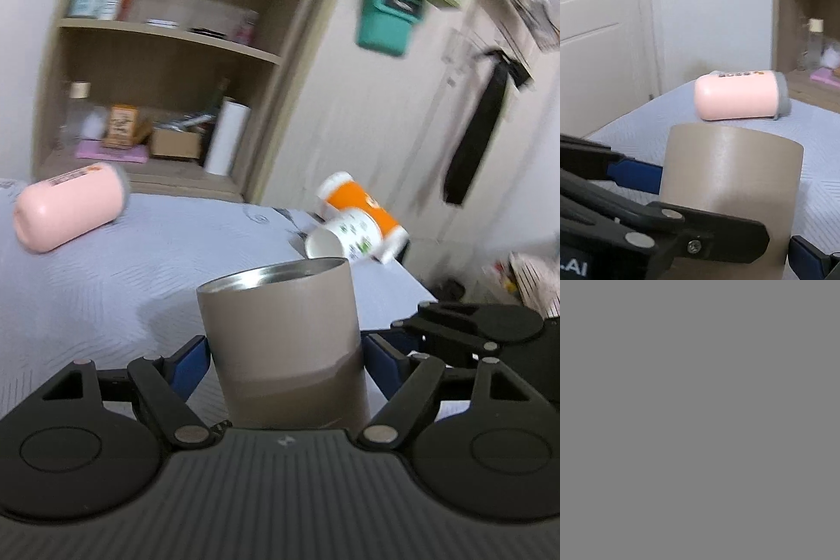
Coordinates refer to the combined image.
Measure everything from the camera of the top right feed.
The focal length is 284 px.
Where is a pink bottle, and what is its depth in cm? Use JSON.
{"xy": [741, 96], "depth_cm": 33.2}
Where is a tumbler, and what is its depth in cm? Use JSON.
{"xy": [733, 180], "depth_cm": 11.1}
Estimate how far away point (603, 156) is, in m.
0.158
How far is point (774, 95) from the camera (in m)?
0.330
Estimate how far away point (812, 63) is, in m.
0.763
